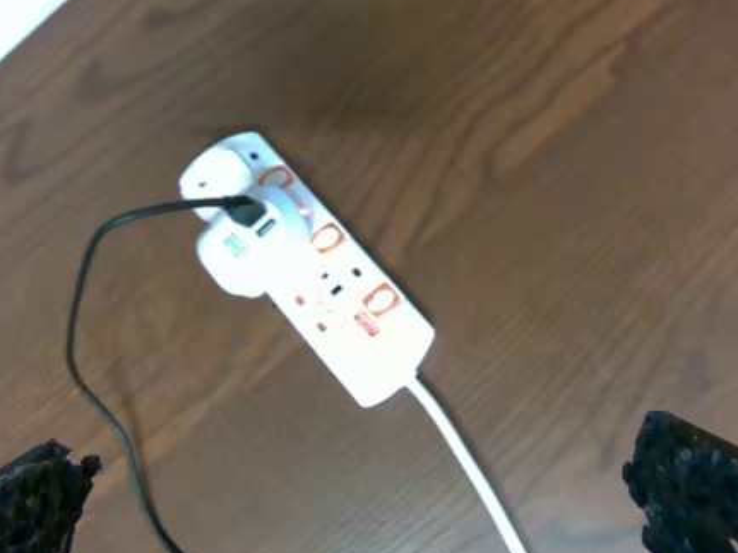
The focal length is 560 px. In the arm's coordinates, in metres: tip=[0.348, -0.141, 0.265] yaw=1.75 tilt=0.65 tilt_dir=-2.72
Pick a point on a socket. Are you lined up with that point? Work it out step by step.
Socket: pixel (343, 303)
Going straight down, the gripper lands at: (415, 416)
Error right in the picture ≈ -0.043 m
Error up in the picture ≈ 0.071 m
Picture right, in the arm's axes = (cos(yaw), sin(yaw)) = (cos(1.75), sin(1.75)) = (-0.178, 0.984)
Picture up, in the arm's axes = (-sin(yaw), cos(yaw)) = (-0.984, -0.178)
Move = error right · picture right + error up · picture up = -0.043 · (-0.178, 0.984) + 0.071 · (-0.984, -0.178) = (-0.062, -0.055) m
Goal = tip + move = (0.348, -0.141) + (-0.062, -0.055) = (0.286, -0.196) m
Length of the move = √((-0.062)² + (-0.055)²) = 0.083 m
Lined up (within 0.02 m)? 0.083 ≥ 0.02, so no
